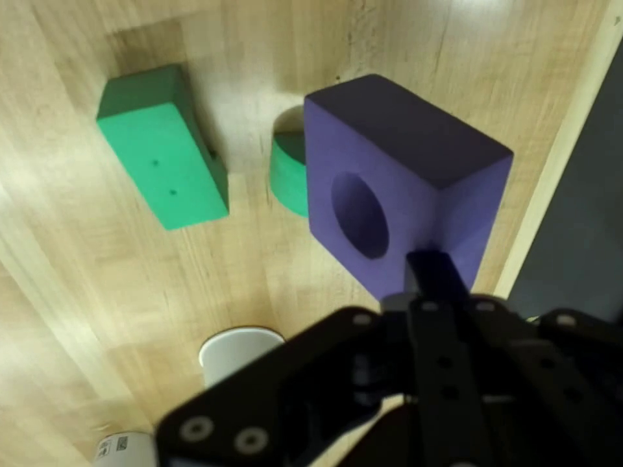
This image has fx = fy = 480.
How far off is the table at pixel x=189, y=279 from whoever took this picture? It's 36 cm away.
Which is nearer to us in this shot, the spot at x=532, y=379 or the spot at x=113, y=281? Looks like the spot at x=532, y=379.
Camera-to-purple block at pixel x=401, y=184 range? Roughly 16 cm from the viewpoint.
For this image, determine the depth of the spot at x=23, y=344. The spot at x=23, y=344 sits about 37 cm away.
